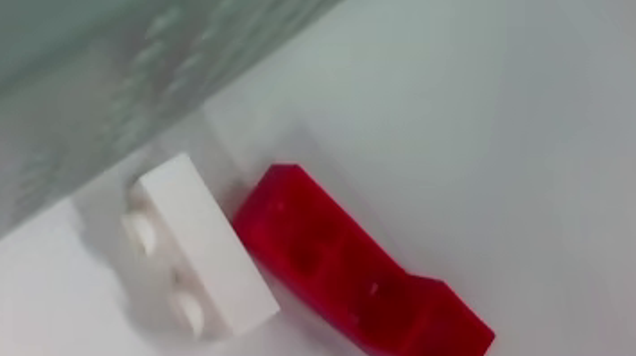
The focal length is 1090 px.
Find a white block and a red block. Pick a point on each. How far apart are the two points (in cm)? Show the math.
White block: pixel (196, 269), depth ≈ 18.0 cm
Red block: pixel (366, 306), depth ≈ 19.1 cm
Gap across the image ≈ 3.1 cm
Depth gap = 19.1 - 18.0 = 1.1 cm
Straight-line distance = √(gap across the image² + depth gap²) = √(3.1² + 1.1²) = 3.3 cm
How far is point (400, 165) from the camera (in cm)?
20.7
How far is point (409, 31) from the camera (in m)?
0.216
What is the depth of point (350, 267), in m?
0.192
